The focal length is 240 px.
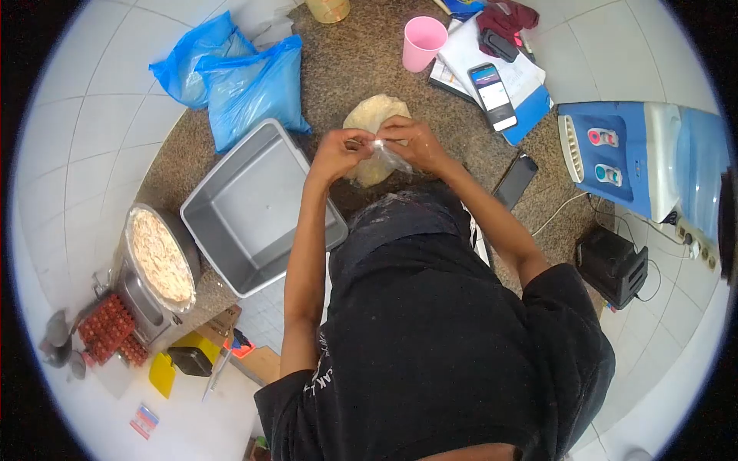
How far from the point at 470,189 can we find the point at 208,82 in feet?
2.017

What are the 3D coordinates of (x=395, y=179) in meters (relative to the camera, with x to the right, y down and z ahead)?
(0.051, -0.112, 0.573)

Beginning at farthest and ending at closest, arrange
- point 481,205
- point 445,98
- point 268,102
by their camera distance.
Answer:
point 445,98, point 268,102, point 481,205

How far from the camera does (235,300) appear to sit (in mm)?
726

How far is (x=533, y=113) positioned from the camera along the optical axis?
1.582 feet

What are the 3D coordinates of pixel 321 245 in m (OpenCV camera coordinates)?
(-0.093, 0.035, 0.405)

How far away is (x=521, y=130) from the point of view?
1.648 ft

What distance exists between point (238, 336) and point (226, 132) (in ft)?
7.243

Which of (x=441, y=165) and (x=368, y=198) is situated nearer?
(x=441, y=165)

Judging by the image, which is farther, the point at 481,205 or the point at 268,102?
the point at 268,102

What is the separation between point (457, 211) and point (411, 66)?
1.184ft

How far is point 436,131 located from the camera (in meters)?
0.529

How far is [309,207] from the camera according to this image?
1.289 feet

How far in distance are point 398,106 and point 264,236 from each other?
0.493m

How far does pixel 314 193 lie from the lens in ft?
1.294

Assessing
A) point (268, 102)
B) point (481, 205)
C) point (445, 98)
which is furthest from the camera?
point (445, 98)

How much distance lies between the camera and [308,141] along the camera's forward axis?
528 millimetres

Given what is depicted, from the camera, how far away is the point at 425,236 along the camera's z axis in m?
0.355

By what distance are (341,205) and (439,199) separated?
0.813ft

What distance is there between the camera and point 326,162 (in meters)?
0.385

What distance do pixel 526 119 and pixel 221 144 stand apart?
2.630ft

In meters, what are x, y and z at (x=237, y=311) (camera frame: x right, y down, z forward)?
(-1.279, 0.798, 1.823)

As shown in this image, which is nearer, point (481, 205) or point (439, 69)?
point (481, 205)
